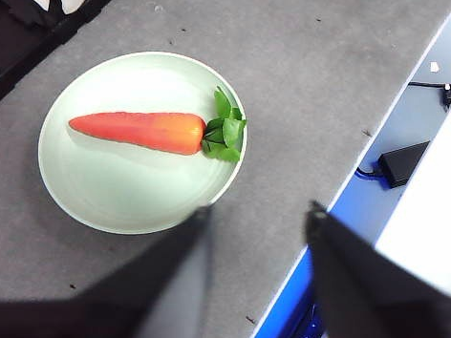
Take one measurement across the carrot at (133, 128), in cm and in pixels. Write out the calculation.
Real size ≈ 13.7 cm
Opposite edges: (69, 123), (202, 135)
Apparent size = √((202 - 69)² + (135 - 123)²) = 134 px
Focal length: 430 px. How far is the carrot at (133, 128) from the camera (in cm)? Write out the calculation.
Distance = focal length · real size / apparent size = 430 · 13.7 / 134 = 44.0 cm
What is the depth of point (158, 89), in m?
0.48
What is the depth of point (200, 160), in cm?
43.9
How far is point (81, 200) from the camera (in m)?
0.42
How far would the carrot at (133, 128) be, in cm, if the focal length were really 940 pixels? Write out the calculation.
Distance = focal length · real size / apparent size = 940 · 13.7 / 134 = 96.1 cm
